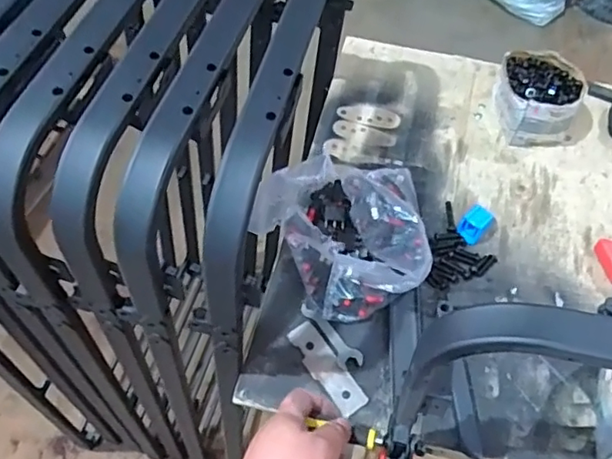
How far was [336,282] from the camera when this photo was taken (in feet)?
2.219

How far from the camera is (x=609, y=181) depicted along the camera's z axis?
0.819 metres

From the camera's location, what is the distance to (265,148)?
0.438m

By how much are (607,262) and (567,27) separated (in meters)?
2.070

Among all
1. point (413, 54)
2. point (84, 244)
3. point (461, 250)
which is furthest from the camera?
point (413, 54)

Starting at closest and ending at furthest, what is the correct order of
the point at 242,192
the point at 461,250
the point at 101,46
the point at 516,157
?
the point at 242,192
the point at 101,46
the point at 461,250
the point at 516,157

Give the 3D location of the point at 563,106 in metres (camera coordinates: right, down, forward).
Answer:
(0.363, -0.173, 0.788)

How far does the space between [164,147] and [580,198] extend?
24.23 inches

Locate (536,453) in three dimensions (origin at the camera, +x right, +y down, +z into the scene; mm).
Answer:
(247, 241, 603)

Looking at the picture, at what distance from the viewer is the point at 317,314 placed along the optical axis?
2.271 ft

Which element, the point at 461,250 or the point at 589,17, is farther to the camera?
the point at 589,17

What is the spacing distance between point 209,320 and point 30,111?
0.760 ft

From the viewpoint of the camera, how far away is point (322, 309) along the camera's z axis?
2.220 ft

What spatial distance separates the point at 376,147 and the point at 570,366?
39.5 centimetres

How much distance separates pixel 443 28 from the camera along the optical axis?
8.203 feet

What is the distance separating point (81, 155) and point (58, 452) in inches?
44.41

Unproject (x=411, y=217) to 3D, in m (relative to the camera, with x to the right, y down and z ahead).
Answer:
(0.126, -0.014, 0.682)

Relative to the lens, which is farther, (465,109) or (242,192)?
(465,109)

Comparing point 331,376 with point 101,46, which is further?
point 331,376

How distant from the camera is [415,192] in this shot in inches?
30.75

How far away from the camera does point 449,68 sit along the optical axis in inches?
37.12

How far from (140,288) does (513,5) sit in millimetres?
2364

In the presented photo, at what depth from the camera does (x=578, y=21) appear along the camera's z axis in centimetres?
244.4
